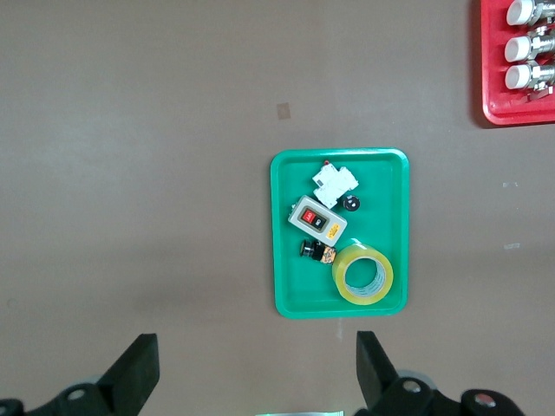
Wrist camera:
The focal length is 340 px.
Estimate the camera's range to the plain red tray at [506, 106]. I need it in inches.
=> Around 25.4 in
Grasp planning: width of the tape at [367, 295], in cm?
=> Around 11.8 cm
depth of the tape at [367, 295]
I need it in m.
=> Around 0.650 m
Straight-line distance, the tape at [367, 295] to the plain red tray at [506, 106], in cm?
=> Around 45.4 cm
